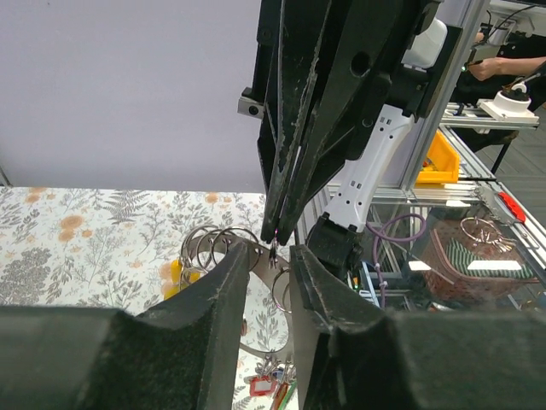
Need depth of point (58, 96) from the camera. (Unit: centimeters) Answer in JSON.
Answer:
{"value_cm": 69.9}
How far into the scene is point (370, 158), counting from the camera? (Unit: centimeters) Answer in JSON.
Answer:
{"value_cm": 50.7}
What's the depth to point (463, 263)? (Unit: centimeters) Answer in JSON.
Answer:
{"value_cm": 68.3}
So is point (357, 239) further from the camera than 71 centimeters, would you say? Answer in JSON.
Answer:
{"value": false}
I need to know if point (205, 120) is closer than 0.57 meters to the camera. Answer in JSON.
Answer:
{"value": false}
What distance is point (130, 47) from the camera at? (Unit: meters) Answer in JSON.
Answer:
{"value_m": 0.645}
